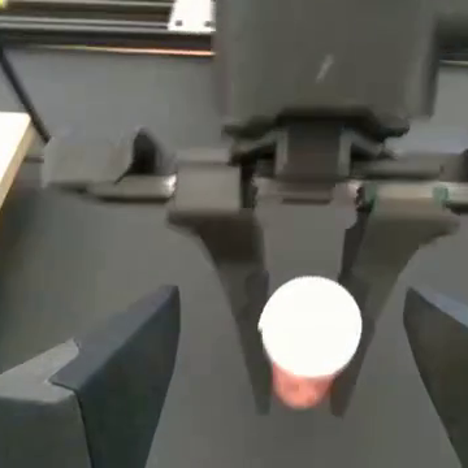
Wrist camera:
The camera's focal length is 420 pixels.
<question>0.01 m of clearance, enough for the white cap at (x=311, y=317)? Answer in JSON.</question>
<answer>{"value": false}</answer>
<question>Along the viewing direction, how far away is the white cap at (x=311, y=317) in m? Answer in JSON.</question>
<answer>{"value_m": 0.114}</answer>
